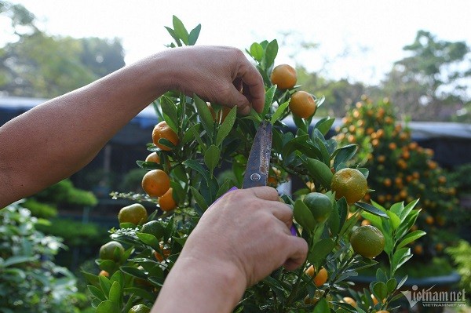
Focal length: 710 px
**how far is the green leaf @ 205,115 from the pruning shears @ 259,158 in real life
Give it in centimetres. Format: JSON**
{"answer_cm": 7.2}

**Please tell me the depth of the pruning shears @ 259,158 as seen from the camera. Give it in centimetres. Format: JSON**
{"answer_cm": 68.4}

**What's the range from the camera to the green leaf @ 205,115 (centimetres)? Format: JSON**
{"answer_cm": 71.0}

